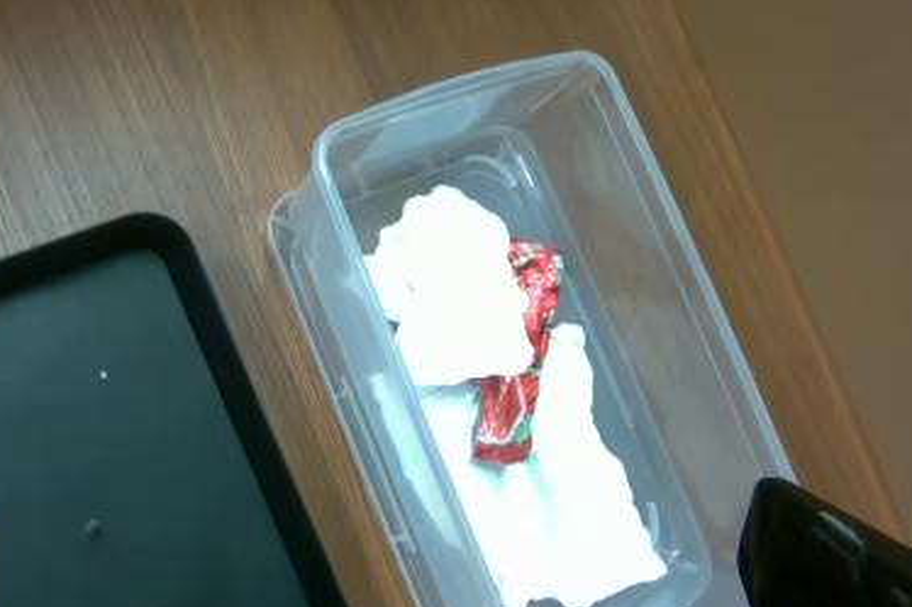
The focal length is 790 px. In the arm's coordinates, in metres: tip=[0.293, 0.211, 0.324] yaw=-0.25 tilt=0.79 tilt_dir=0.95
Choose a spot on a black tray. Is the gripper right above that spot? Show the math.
Black tray: at (40, 381)
Where the gripper would land: (138, 470)
Gap right in the picture ≈ -0.051 m
Gap up in the picture ≈ 0.043 m
Picture right, in the arm's axes = (cos(yaw), sin(yaw)) = (cos(-0.25), sin(-0.25)) = (0.969, -0.247)
Picture up, in the arm's axes = (-sin(yaw), cos(yaw)) = (0.247, 0.969)
Move = gap right * picture right + gap up * picture up = -0.051 * (0.969, -0.247) + 0.043 * (0.247, 0.969) = (-0.039, 0.054) m
Target = tip + move = (0.293, 0.211) + (-0.039, 0.054) = (0.254, 0.265) m
Length of the move = sqrt((-0.039)^2 + 0.054^2) = 0.067 m
Lined up (within 0.02 m)? 0.067 >= 0.02, so no
